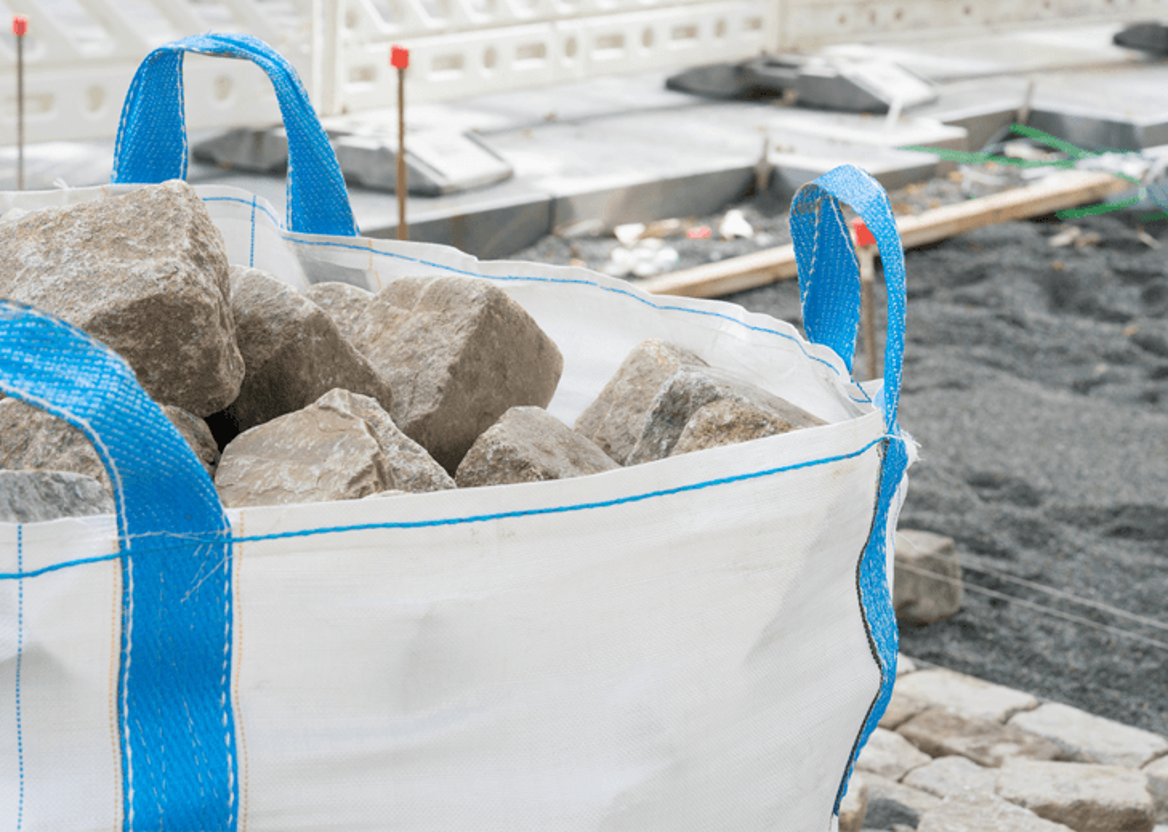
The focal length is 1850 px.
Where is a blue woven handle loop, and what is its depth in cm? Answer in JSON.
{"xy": [843, 268], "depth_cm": 149.8}
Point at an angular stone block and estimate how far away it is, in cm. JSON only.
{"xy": [321, 457], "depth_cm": 136.4}
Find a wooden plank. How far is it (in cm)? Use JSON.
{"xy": [909, 233], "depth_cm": 402.9}
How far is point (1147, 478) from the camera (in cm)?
290.8
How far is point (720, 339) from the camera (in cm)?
159.3
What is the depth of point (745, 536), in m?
1.269
